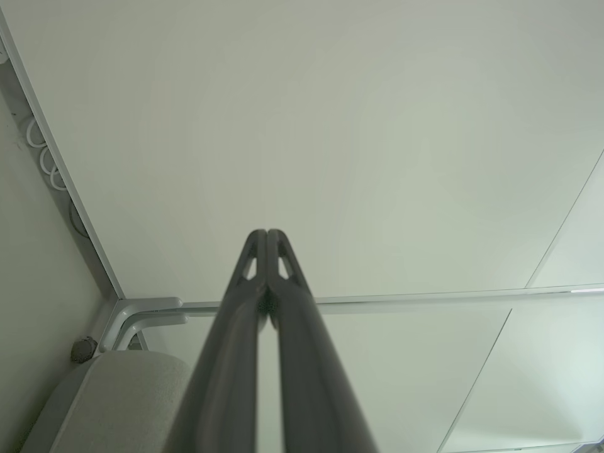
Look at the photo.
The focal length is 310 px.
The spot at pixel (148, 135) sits 59 centimeters from the camera.
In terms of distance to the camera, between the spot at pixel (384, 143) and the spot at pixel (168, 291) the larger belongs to the spot at pixel (168, 291).
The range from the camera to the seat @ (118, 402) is 56 centimeters.
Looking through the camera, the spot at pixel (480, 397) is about 128 centimeters away.
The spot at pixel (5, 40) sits 46 centimeters from the camera.
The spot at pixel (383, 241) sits 80 centimeters from the camera.
